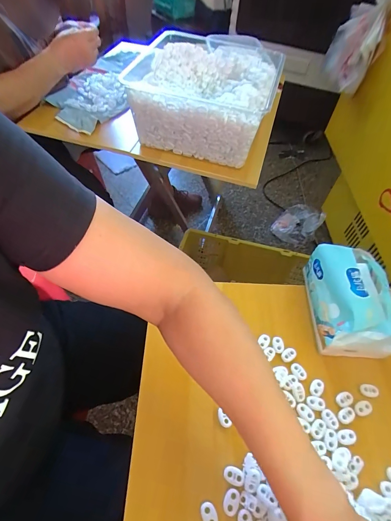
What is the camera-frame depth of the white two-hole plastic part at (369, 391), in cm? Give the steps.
Opposite edges: (360, 391), (379, 391)
Real size across the view ≈ 2.5 cm
Size in pixels = 379 − 360 = 19 px
Focal length ≈ 280 px
Depth = focal length × real size ÷ size in pixels = 280 × 2.5 ÷ 19 = 36.8 cm
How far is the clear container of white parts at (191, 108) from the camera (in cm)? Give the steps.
Opposite edges: (120, 80), (279, 80)
Real size across the view ≈ 39.3 cm
Size in pixels = 279 − 120 = 159 px
Depth = focal length × real size ÷ size in pixels = 280 × 39.3 ÷ 159 = 69.2 cm
